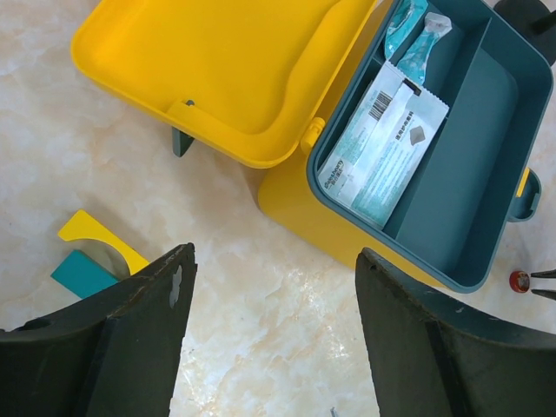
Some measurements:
how far is it the spot at x=145, y=51 to the spot at x=253, y=147
A: 8 inches
B: 2 inches
C: 1 inch
D: 4 inches

D

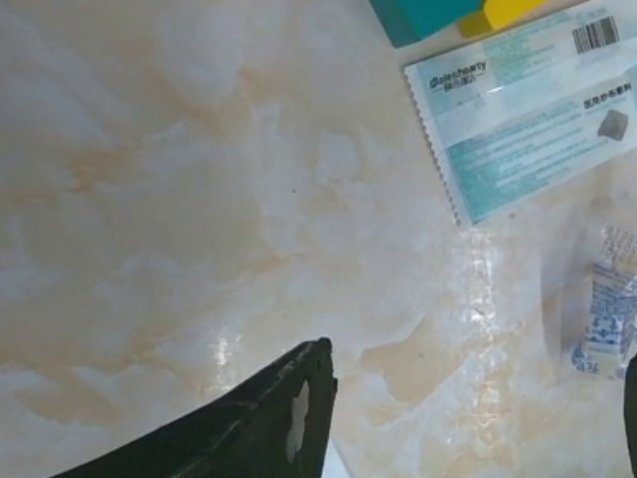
how far is it the spot at x=216, y=25 to the spot at x=88, y=164
A: 2 inches
B: 7 inches
C: 1 inch
D: 4 inches

A

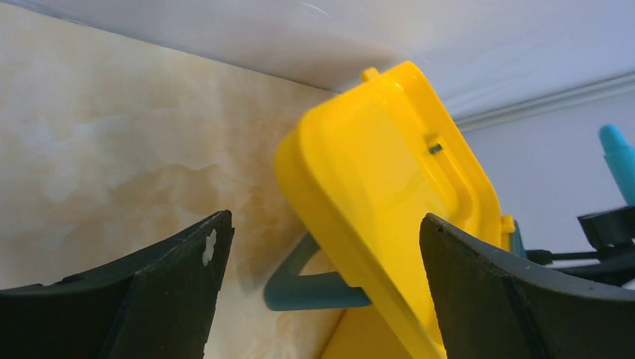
how far is it the spot at x=615, y=69 to the spot at x=525, y=331
A: 16 inches
B: 26 inches
C: 5 inches
D: 9 inches

B

